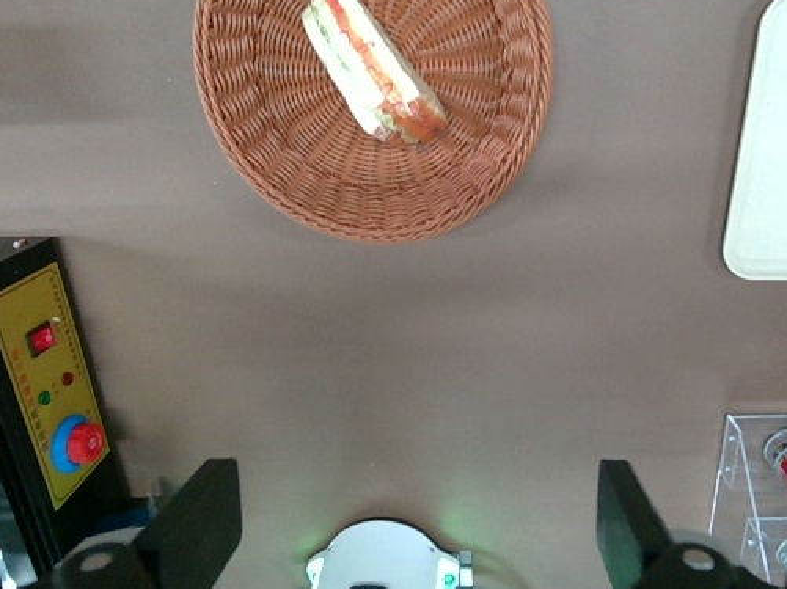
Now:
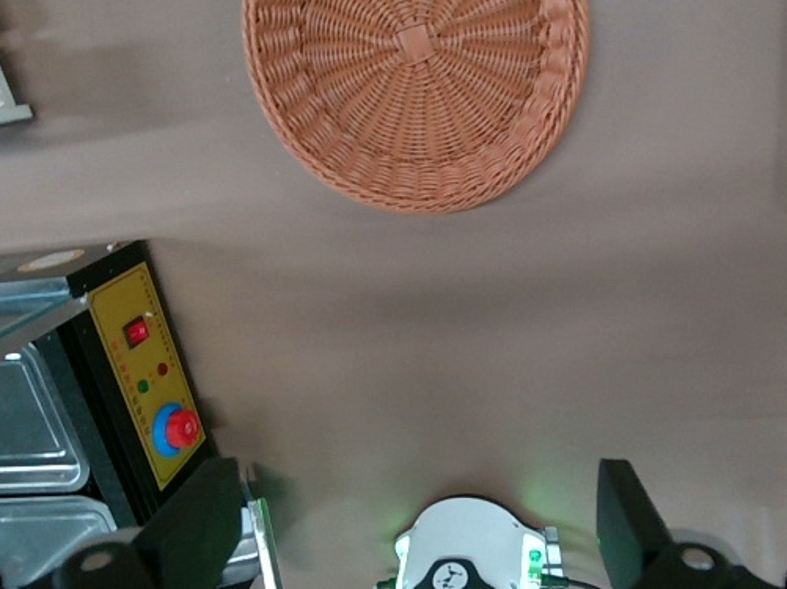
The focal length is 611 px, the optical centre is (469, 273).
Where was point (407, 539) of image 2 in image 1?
[320, 561]
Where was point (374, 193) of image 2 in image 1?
[320, 218]
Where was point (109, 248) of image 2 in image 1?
[15, 246]
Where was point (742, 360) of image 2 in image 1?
[661, 403]
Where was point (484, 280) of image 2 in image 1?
[422, 309]
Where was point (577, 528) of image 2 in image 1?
[490, 552]
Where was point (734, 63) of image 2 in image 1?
[681, 127]
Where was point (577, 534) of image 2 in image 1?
[489, 558]
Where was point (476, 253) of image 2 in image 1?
[417, 282]
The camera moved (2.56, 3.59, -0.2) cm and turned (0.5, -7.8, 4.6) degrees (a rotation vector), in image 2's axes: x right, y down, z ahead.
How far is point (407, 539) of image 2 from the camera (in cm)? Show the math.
In image 1: (320, 561)
Lens distortion: small
Corrected for the turn = (320, 561) rotated by (-0.5, 7.8, -4.6) degrees = (428, 569)
Shift in y = 569 - 539 = 30 px
Pixels from centre = 569 - 273 = 296 px
Depth = (focal length · move down - pixels from centre · move ahead) / shift = (611 · 3.59 - 296 · (-0.2)) / 30 = (2193.49 - (-59.2)) / 30 = 2252.69 / 30 = 75.1 cm
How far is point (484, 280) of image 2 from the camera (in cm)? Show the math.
In image 1: (422, 309)
Lens distortion: small
Corrected for the turn = (422, 309) rotated by (-0.5, 7.8, -4.6) degrees = (508, 315)
Shift in y = 315 - 280 = 35 px
Pixels from centre = 315 - 273 = 42 px
Depth = (focal length · move down - pixels from centre · move ahead) / shift = (611 · 3.59 - 42 · (-0.2)) / 35 = (2193.49 - (-8.4)) / 35 = 2201.89 / 35 = 62.9 cm
